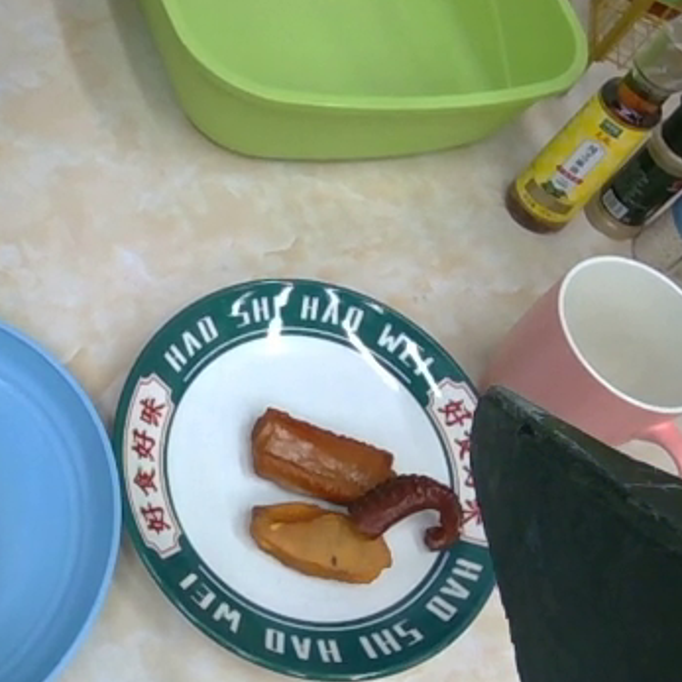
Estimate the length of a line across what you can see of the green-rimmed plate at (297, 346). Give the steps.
Physical span ≈ 19.5 cm
Edge pixels: (280, 281), (319, 678)
Span in pixels = √((319 - 280)² + (678 - 281)²) = 399 px
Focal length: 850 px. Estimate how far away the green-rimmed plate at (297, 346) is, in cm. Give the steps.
Distance from the camera = focal length · physical span / span in pixels = 850 · 19.5 / 399 = 41.5 cm
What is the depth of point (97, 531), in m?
0.371
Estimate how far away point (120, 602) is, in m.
0.376
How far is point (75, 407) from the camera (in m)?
0.393
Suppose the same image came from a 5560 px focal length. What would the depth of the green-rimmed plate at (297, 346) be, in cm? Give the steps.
Distance from the camera = focal length · physical span / span in pixels = 5560 · 19.5 / 399 = 271.7 cm
